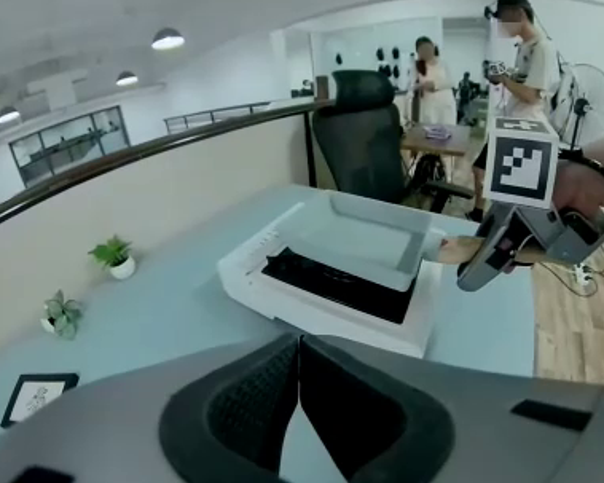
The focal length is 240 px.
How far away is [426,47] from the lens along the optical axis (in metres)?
1.963

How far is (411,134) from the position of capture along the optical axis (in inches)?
60.71

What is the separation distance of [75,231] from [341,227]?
0.598 m

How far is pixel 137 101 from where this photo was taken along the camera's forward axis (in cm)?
509.4

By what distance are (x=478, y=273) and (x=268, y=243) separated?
0.994 feet

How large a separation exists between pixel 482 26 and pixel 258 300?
5442 millimetres

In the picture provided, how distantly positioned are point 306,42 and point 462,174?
4.257 metres

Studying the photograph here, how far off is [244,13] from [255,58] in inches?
33.37

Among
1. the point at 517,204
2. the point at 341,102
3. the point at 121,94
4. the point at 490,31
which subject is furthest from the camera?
the point at 121,94

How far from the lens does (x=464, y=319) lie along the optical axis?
347 mm

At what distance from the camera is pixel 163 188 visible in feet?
1.926

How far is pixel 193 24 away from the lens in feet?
11.632

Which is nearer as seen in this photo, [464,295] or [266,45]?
[464,295]

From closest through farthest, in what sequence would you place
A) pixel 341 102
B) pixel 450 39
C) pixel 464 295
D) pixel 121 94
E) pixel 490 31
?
1. pixel 464 295
2. pixel 341 102
3. pixel 490 31
4. pixel 450 39
5. pixel 121 94

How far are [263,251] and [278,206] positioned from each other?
39.2 cm

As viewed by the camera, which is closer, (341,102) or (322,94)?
(341,102)

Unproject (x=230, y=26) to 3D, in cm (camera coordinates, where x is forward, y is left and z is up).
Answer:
(329.4, 131.2, 392.9)

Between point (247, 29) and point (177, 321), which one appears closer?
point (177, 321)

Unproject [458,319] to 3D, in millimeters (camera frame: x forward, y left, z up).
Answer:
(349, -253, -131)

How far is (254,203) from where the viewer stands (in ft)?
2.660

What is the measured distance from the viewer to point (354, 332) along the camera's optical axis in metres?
0.296

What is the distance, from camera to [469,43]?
2953mm

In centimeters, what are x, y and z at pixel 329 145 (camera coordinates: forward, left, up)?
(91.0, -11.0, 38.2)
